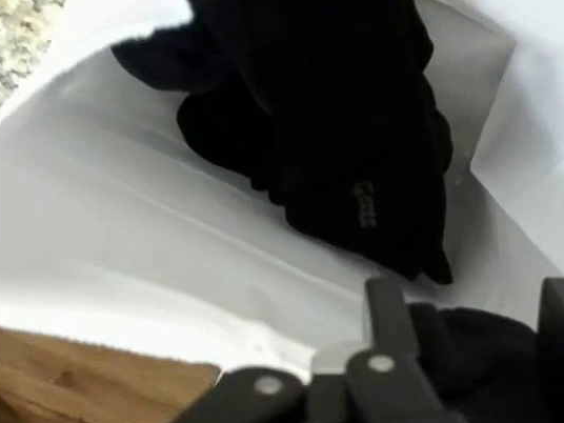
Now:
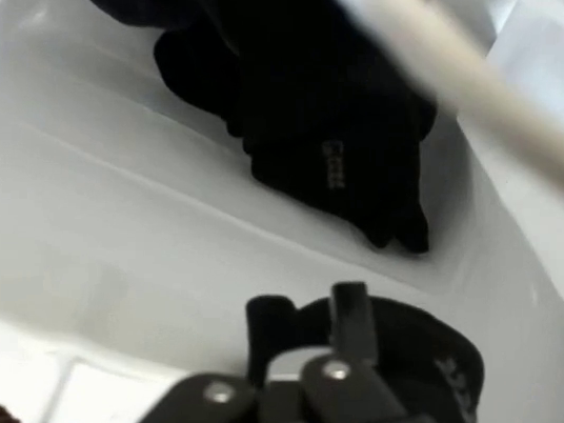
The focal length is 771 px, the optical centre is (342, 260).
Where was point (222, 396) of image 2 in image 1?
on the gripper
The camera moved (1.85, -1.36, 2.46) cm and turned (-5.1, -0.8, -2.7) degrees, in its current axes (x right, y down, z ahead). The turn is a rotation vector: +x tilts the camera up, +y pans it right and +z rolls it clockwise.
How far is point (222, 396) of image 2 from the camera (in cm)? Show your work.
Match in image 1: it moves with the camera, so can't triangulate
Depth by eye ≈ 11.5 cm
